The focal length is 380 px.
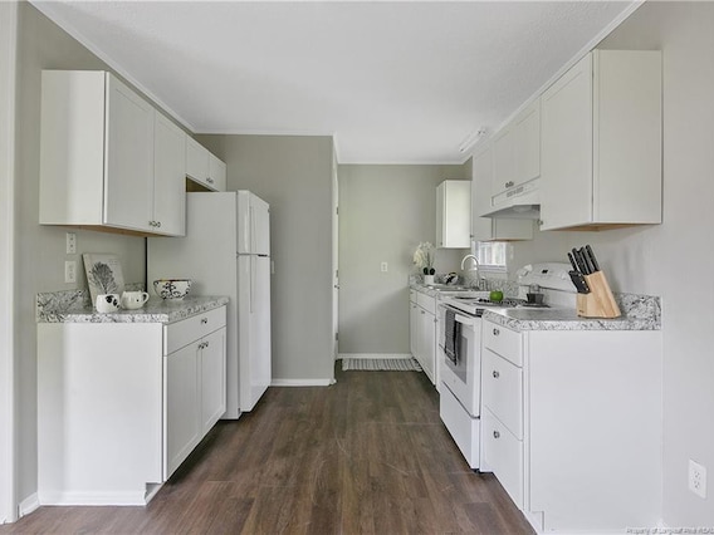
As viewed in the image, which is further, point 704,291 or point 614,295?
point 614,295

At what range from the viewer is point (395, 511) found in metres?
1.82

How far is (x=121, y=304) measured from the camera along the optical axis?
6.91ft

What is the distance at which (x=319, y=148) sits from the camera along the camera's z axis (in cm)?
372

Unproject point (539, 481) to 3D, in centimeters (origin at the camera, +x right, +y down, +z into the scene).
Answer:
(78, 92, 164)

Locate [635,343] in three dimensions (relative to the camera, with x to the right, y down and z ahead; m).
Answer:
(1.20, 0.33, 1.65)

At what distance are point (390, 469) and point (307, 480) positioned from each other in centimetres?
48

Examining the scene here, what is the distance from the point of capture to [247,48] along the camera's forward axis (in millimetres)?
2240

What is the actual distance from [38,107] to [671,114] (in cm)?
288

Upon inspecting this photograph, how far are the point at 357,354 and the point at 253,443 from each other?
2412 mm

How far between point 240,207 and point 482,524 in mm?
2445

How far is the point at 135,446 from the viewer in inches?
74.3

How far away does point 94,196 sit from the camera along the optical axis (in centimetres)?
190

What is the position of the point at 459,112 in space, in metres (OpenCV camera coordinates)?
(0.85, -1.30, 3.20)

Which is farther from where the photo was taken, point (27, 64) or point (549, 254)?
point (549, 254)

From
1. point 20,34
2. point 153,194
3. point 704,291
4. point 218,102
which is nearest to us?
point 704,291

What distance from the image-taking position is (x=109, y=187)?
1.93 metres

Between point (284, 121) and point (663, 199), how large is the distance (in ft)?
9.26

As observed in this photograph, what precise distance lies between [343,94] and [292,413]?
8.16ft

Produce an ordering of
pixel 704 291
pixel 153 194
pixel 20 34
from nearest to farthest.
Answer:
pixel 704 291
pixel 20 34
pixel 153 194

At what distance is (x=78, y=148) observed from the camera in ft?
6.22

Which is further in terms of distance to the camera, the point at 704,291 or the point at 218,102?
the point at 218,102

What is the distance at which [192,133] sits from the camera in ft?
12.0
